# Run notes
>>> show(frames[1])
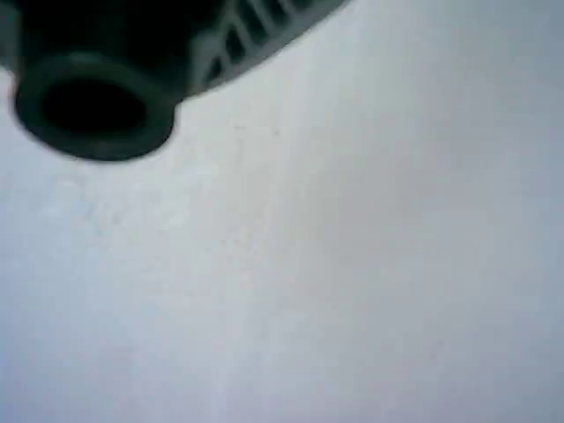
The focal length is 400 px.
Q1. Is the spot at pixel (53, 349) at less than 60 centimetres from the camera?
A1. yes

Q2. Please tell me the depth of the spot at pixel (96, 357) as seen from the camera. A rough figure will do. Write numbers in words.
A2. twenty-nine centimetres

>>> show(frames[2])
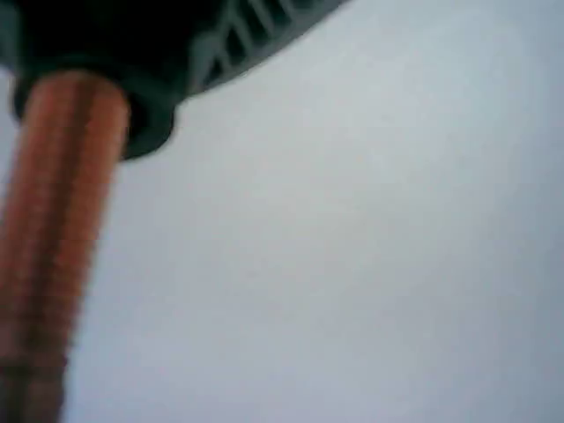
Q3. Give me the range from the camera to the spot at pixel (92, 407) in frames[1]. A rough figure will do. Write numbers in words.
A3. twenty-eight centimetres

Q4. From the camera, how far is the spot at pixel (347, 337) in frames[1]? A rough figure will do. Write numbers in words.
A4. thirty centimetres

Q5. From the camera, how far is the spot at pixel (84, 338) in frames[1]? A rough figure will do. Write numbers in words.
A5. twenty-nine centimetres

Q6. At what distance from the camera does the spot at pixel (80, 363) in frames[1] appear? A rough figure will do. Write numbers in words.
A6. twenty-nine centimetres

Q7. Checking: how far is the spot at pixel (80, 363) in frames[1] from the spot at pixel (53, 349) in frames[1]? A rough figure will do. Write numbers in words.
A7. two centimetres

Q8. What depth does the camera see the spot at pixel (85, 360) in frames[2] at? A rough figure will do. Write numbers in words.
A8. twenty-three centimetres

